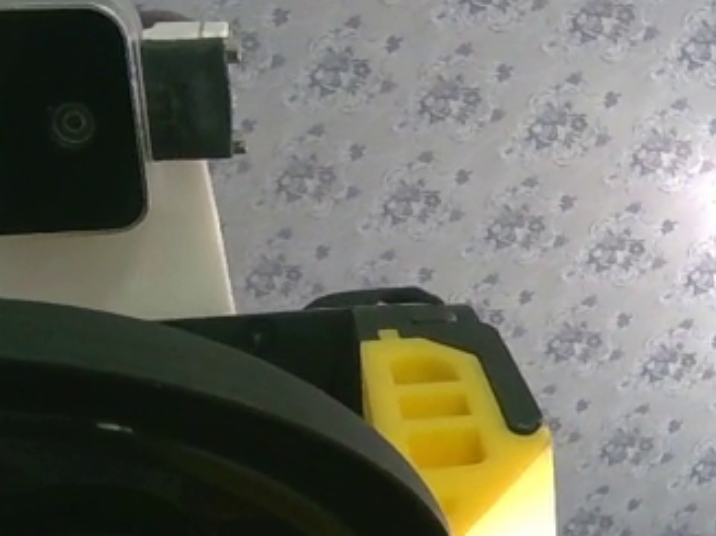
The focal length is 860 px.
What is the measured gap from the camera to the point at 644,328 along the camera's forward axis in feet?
2.371

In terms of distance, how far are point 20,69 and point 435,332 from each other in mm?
86

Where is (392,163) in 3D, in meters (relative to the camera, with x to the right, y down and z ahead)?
(0.028, -0.082, 0.688)

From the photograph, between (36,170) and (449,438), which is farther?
(36,170)

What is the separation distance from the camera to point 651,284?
2.332ft

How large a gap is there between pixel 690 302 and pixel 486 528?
66.3 cm

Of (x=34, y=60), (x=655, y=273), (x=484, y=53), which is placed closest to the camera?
(x=34, y=60)

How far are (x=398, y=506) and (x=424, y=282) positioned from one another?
0.641 m

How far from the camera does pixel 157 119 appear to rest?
0.169 m

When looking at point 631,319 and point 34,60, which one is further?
point 631,319

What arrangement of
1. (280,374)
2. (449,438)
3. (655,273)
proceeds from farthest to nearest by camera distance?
(655,273), (449,438), (280,374)

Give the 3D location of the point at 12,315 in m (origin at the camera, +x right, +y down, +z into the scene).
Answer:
(-0.028, 0.004, 0.071)

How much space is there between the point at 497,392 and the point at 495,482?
0.078ft

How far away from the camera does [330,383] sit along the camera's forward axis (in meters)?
0.168

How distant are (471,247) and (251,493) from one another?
0.643 meters

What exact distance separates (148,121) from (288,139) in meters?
0.522

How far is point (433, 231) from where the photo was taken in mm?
703

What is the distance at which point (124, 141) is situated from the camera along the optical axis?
6.38 inches

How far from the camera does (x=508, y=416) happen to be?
12.8 centimetres

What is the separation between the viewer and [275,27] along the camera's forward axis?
66.0 cm

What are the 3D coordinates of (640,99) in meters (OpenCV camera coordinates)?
(0.220, -0.131, 0.667)

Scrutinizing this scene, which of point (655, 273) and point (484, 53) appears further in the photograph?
point (655, 273)

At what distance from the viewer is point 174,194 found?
7.11 inches
